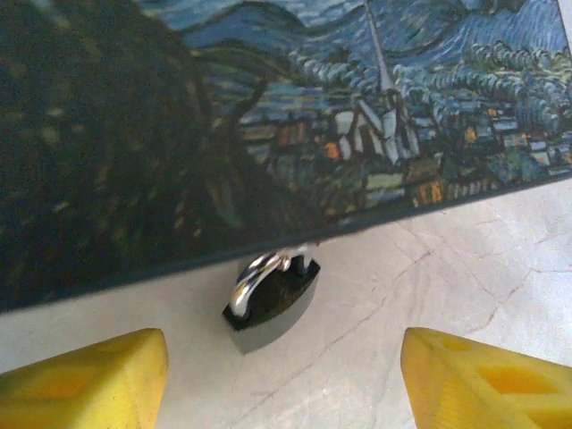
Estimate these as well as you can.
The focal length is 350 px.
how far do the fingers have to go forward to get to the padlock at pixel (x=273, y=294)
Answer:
1.0 centimetres.
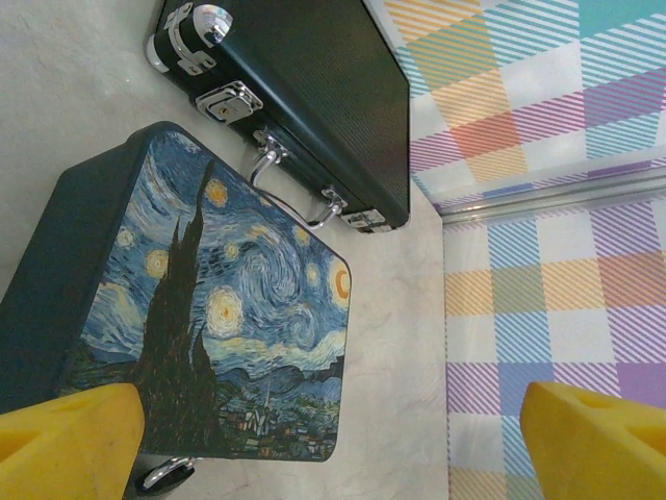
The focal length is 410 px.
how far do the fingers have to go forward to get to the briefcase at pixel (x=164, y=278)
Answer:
7.1 centimetres.
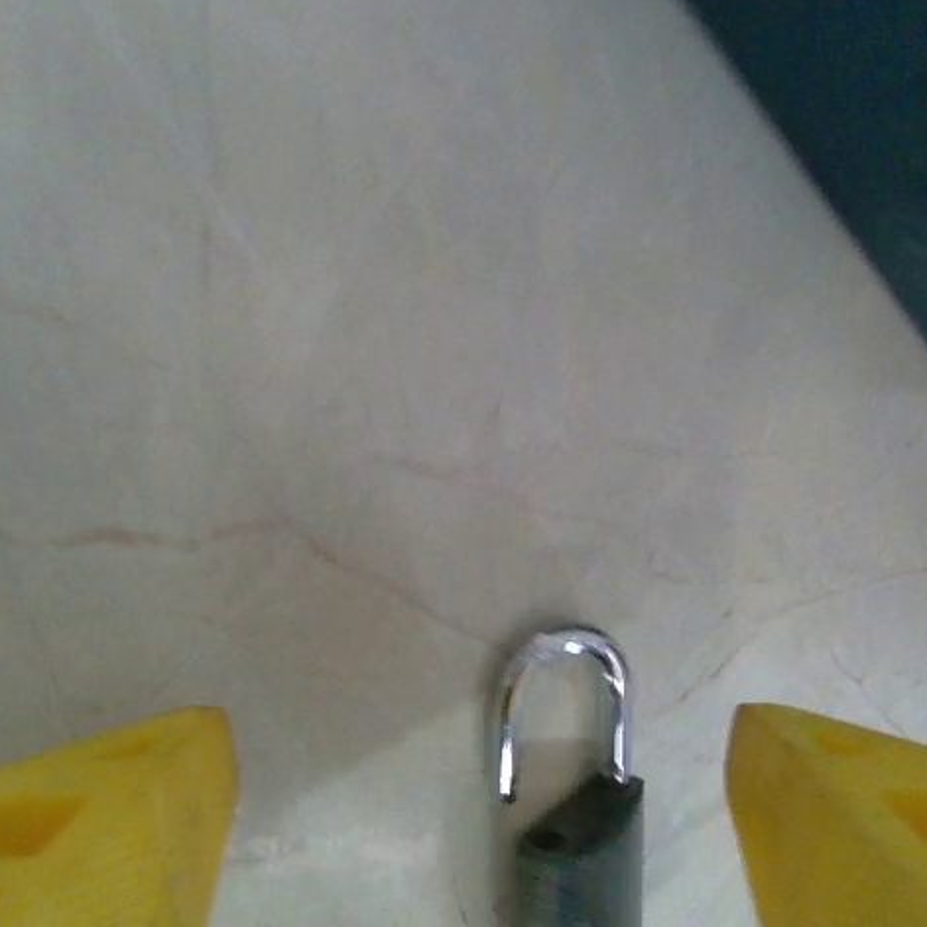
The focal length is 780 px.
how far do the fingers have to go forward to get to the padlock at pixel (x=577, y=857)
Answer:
1.4 centimetres.
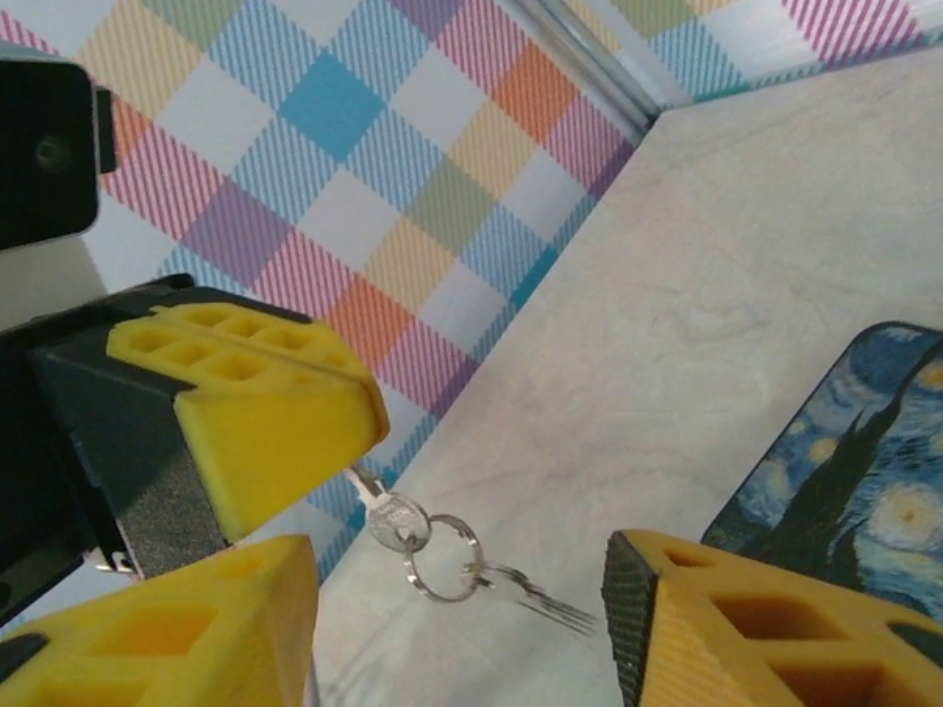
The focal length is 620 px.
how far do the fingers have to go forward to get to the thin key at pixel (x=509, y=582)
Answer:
25.7 centimetres.
